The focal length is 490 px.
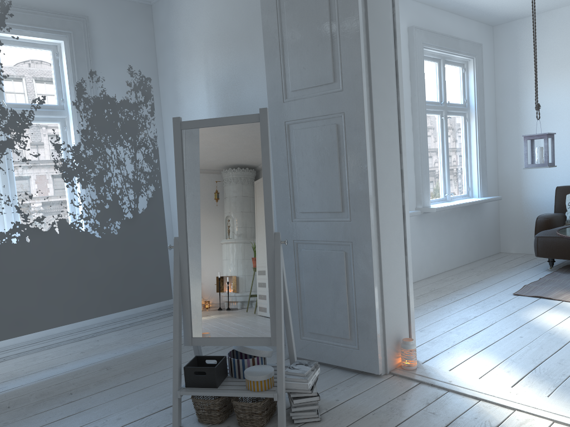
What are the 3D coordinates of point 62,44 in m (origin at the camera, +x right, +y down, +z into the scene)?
(-1.72, -1.38, 3.82)

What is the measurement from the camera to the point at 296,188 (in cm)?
297

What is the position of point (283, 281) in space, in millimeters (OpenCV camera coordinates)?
(-9, 287, 2393)

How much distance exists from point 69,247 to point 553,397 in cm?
300

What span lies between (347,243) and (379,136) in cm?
62

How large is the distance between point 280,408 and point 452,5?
15.1ft

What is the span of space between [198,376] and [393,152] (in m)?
1.59

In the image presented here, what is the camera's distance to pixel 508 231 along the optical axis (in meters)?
6.21

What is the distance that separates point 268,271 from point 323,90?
3.62ft

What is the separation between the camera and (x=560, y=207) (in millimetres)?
5471

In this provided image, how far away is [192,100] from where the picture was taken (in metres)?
3.98

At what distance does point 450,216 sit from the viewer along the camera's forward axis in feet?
17.9

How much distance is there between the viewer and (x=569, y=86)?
552 cm

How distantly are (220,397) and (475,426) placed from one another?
1.16 metres

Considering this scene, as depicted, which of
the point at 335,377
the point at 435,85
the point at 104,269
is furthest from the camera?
the point at 435,85

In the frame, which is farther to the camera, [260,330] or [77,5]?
[77,5]

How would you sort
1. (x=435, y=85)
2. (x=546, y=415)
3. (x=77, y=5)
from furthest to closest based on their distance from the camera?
(x=435, y=85) → (x=77, y=5) → (x=546, y=415)

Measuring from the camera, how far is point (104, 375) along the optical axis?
310cm

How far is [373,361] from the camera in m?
2.77

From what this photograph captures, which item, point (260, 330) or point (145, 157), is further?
point (145, 157)

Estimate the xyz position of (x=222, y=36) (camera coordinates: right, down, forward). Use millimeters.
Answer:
(-456, -1354, 3598)

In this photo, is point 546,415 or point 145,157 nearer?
point 546,415

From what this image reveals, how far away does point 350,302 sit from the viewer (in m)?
2.83
